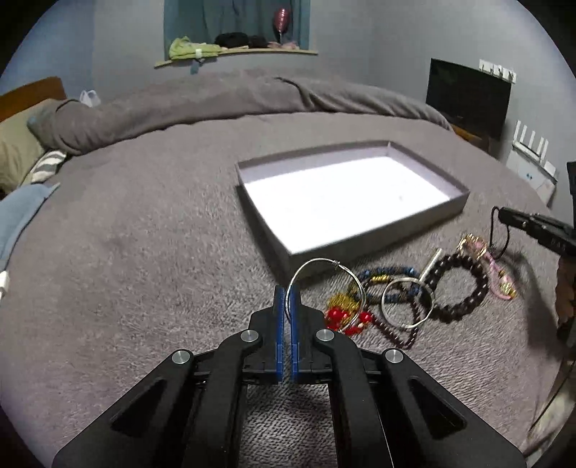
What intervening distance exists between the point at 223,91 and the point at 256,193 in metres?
0.55

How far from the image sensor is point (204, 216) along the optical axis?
25.0 cm

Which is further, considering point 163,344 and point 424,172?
point 424,172

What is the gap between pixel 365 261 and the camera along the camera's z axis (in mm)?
203

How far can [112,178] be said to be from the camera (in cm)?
34.7

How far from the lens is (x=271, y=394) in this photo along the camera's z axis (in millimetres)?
112

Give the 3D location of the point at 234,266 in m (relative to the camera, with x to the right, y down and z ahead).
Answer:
(-0.049, 0.026, 0.198)

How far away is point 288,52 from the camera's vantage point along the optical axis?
1651mm

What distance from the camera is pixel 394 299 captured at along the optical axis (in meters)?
0.17

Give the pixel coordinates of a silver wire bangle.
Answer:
[326, 284]

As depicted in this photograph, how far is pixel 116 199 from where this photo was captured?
0.29 m

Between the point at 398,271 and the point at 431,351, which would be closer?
the point at 431,351

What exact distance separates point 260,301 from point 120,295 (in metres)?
0.14

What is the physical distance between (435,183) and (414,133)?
39.6cm

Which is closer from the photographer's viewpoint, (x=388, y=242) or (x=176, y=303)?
(x=176, y=303)

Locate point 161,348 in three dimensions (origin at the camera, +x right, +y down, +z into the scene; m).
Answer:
(-0.097, 0.084, 0.134)

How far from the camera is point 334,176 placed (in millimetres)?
321

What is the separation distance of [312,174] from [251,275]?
197 mm
